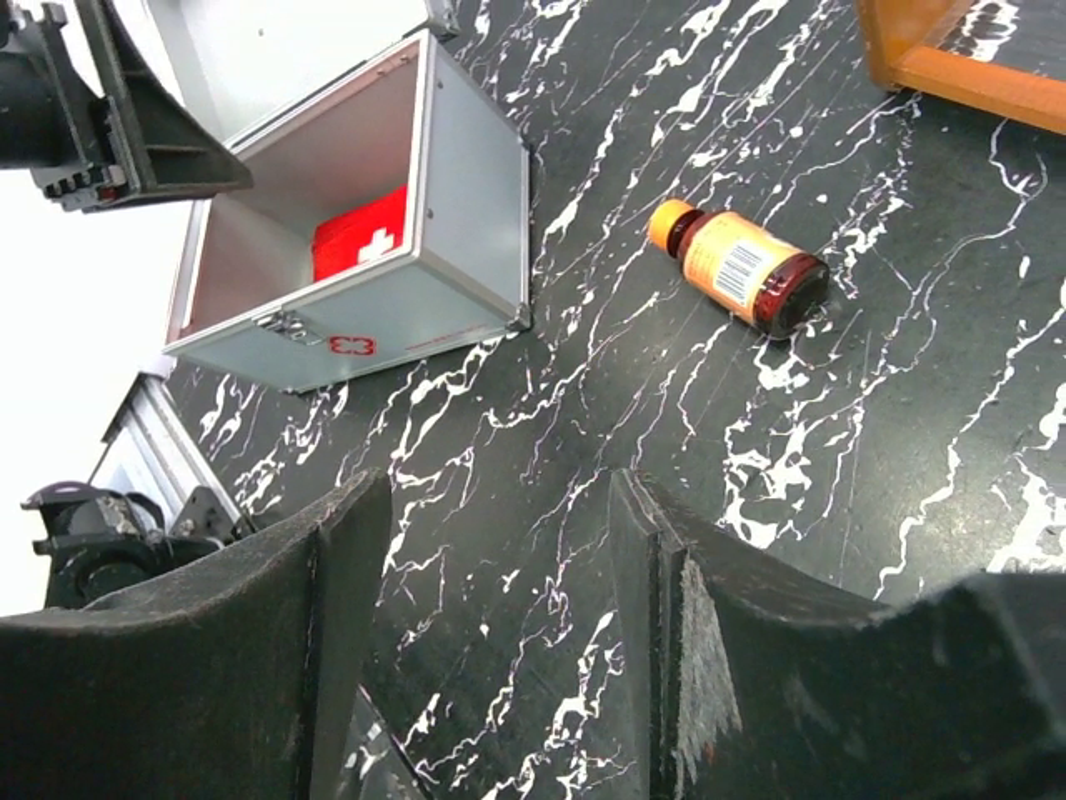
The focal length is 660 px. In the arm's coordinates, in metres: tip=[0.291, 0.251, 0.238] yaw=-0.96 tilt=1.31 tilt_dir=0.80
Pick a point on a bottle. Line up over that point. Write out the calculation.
Bottle: pixel (753, 274)
Where the gripper would land: (764, 575)
Error right in the picture ≈ 0.026 m
Error up in the picture ≈ 0.135 m
Picture right, in the arm's axes = (cos(yaw), sin(yaw)) = (cos(-0.96), sin(-0.96)) = (0.574, -0.819)
Picture up, in the arm's axes = (-sin(yaw), cos(yaw)) = (0.819, 0.574)
Move = error right · picture right + error up · picture up = 0.026 · (0.574, -0.819) + 0.135 · (0.819, 0.574) = (0.125, 0.056) m
Goal = tip + move = (0.291, 0.251) + (0.125, 0.056) = (0.416, 0.307) m
Length of the move = √(0.125² + 0.056²) = 0.137 m
Lined up already (within 0.02 m)? 0.137 ≥ 0.02, so no
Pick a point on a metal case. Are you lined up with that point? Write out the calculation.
Metal case: pixel (430, 279)
Where the gripper would land: (764, 575)
Error right in the picture ≈ -0.140 m
Error up in the picture ≈ 0.166 m
Picture right, in the arm's axes = (cos(yaw), sin(yaw)) = (cos(-0.96), sin(-0.96)) = (0.574, -0.819)
Picture up, in the arm's axes = (-sin(yaw), cos(yaw)) = (0.819, 0.574)
Move = error right · picture right + error up · picture up = -0.140 · (0.574, -0.819) + 0.166 · (0.819, 0.574) = (0.056, 0.210) m
Goal = tip + move = (0.291, 0.251) + (0.056, 0.210) = (0.347, 0.461) m
Length of the move = √(0.056² + 0.210²) = 0.217 m
Lined up (within 0.02 m)? 0.217 ≥ 0.02, so no
